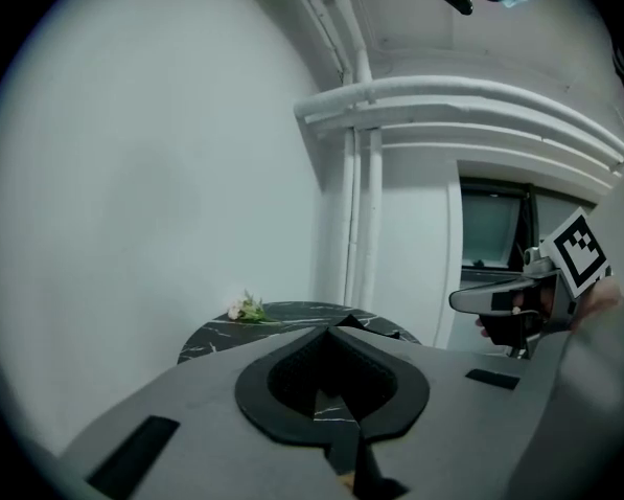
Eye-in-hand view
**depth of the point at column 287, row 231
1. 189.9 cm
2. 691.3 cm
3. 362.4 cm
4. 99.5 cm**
4

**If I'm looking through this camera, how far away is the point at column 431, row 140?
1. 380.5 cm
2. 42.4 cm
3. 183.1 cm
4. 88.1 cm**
4

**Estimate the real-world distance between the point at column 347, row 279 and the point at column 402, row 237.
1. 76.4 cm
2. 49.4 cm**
2

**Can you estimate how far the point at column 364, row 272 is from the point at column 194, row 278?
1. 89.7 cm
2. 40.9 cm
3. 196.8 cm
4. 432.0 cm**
1

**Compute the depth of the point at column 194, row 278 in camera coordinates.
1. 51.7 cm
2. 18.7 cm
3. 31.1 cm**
1

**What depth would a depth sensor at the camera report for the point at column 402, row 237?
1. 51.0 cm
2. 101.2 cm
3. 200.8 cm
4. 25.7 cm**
2

